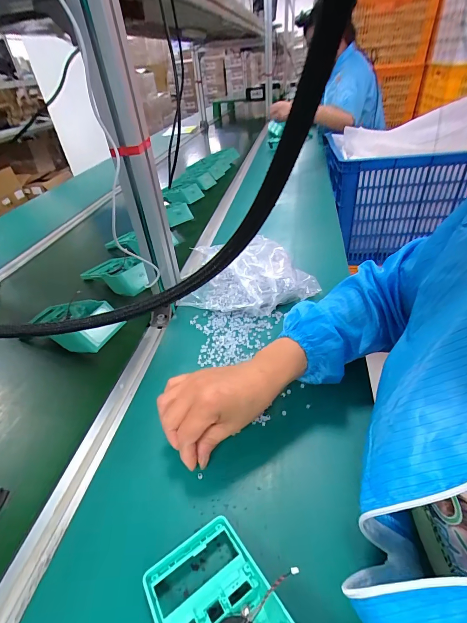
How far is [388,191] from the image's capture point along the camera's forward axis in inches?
41.93

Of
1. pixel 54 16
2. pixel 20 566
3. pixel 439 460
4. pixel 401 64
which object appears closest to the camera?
pixel 439 460

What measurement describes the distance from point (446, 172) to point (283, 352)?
1022mm

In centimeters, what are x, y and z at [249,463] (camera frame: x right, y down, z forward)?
(1.6, 15.9, 33.1)

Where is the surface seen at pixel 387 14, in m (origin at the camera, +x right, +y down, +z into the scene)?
(0.920, -1.774, 1.886)

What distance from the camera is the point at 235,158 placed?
1.312 m

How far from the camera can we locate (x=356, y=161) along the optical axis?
40.17 inches

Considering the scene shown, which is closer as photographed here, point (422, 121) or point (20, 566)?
point (20, 566)

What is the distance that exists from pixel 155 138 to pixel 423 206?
159.6 cm

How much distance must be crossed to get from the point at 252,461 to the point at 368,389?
169 mm

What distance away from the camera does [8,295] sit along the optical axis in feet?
2.409

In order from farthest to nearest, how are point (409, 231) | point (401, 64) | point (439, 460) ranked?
point (401, 64), point (409, 231), point (439, 460)

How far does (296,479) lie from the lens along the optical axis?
0.325 meters

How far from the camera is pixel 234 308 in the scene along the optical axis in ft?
1.727

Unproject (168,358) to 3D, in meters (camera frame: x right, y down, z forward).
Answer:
(-0.092, 0.067, 0.446)

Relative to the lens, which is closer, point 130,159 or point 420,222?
point 130,159

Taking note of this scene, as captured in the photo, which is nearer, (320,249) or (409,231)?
(409,231)

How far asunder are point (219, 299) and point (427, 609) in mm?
440

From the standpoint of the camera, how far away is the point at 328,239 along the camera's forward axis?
1.424 m

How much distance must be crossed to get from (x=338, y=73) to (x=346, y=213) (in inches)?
30.17

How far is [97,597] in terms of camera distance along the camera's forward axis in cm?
25.7

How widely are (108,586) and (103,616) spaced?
0.059ft

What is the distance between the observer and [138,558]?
0.274 meters
